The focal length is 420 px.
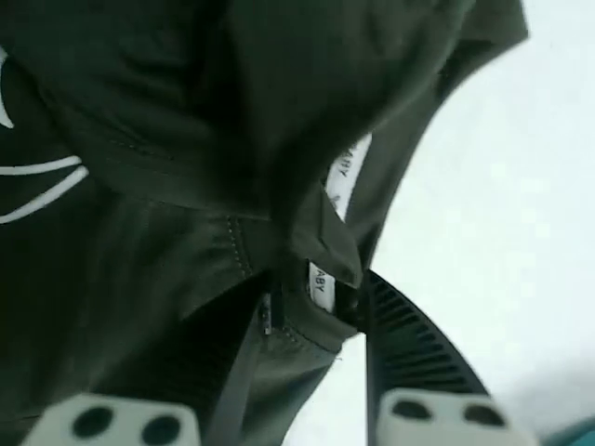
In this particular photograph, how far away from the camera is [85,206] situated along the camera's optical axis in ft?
0.478

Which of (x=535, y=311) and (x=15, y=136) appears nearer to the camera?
(x=15, y=136)

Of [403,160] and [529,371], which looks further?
[529,371]

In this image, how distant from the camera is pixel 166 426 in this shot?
0.073m

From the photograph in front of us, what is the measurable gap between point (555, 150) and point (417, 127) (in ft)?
0.164

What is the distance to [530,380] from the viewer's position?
0.179 metres

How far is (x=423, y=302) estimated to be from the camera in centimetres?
16.6

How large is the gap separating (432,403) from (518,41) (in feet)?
0.387

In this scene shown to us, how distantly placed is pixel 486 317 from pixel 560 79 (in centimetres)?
9.1

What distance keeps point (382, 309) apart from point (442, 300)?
6.7cm

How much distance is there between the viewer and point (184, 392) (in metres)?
0.084

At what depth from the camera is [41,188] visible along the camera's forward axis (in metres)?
0.143

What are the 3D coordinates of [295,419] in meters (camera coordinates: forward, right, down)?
(0.183, -0.005, 0.085)

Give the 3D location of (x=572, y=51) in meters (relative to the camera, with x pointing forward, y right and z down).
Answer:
(0.138, 0.087, -0.057)

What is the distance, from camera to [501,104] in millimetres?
142

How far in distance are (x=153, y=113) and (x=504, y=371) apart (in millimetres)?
170

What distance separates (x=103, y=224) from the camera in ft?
0.483

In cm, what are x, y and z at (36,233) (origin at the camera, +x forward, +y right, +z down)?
(14.7, -9.4, 0.4)

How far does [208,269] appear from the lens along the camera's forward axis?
159 mm

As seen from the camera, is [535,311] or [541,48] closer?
[541,48]
